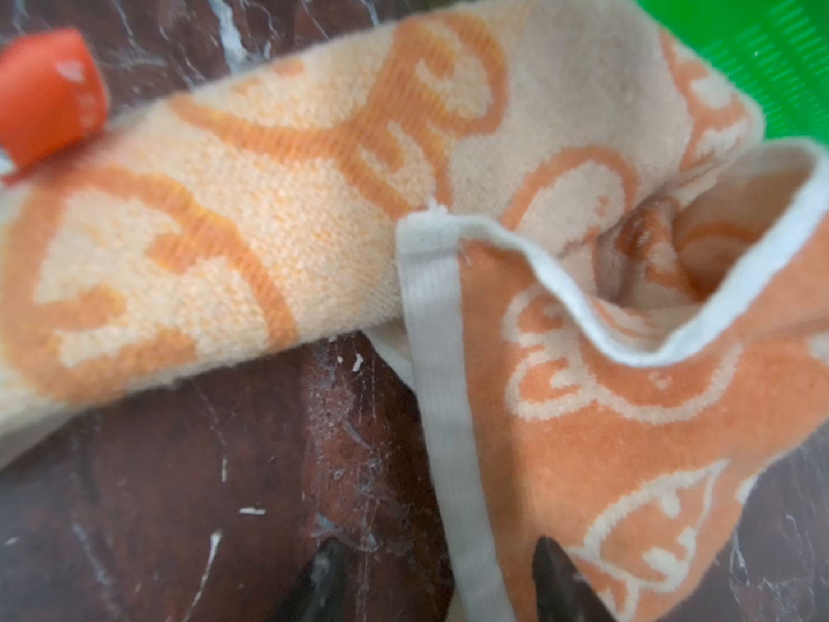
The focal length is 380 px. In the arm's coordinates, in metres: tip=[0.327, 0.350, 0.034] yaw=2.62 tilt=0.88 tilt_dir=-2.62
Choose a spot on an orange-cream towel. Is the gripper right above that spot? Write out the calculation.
Orange-cream towel: at (499, 171)
Spot straight below the gripper: (391, 538)
Gap right in the picture ≈ -0.004 m
Gap up in the picture ≈ 0.079 m
Picture right, in the arm's axes = (cos(yaw), sin(yaw)) = (cos(2.62), sin(2.62)) = (-0.867, 0.498)
Picture up, in the arm's axes = (-sin(yaw), cos(yaw)) = (-0.498, -0.867)
Move = gap right * picture right + gap up * picture up = -0.004 * (-0.867, 0.498) + 0.079 * (-0.498, -0.867) = (-0.036, -0.070) m
Goal = tip + move = (0.327, 0.350) + (-0.036, -0.070) = (0.291, 0.280) m
Distance to move = sqrt((-0.036)^2 + (-0.070)^2) = 0.079 m
Lined up (within 0.02 m)? 0.079 >= 0.02, so no
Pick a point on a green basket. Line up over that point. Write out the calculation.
Green basket: at (828, 61)
Spot straight below the gripper: (391, 538)
Gap right in the picture ≈ 0.153 m
Gap up in the picture ≈ 0.169 m
Picture right, in the arm's axes = (cos(yaw), sin(yaw)) = (cos(2.62), sin(2.62)) = (-0.867, 0.498)
Picture up, in the arm's axes = (-sin(yaw), cos(yaw)) = (-0.498, -0.867)
Move = gap right * picture right + gap up * picture up = 0.153 * (-0.867, 0.498) + 0.169 * (-0.498, -0.867) = (-0.217, -0.070) m
Goal = tip + move = (0.327, 0.350) + (-0.217, -0.070) = (0.110, 0.280) m
Distance to move = sqrt((-0.217)^2 + (-0.070)^2) = 0.228 m
Already lined up (within 0.02 m)? 0.228 >= 0.02, so no
